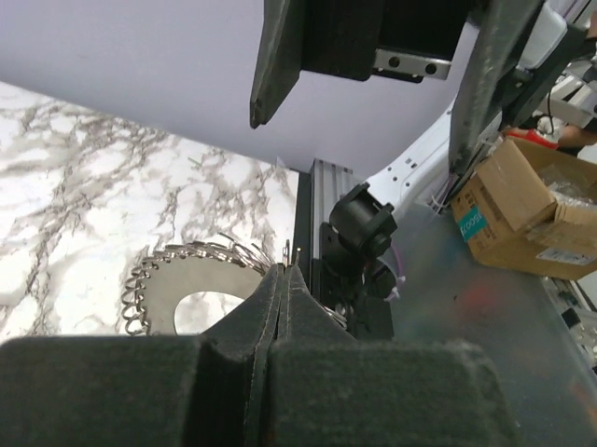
> Range to pixel (496, 159)? Answer in inches.
27.8 in from the camera.
> What's the camera's distance to pixel (535, 205)? Answer in inches.
24.2 in or so.
> which one closer to camera, pixel (67, 345) or pixel (161, 117)?
Pixel (67, 345) is closer to the camera.
> between pixel (114, 123) and pixel (258, 107) which is further from camera
That would be pixel (114, 123).
> Depth estimate for pixel (534, 220), please. Answer in inches.
The depth is 24.4 in.
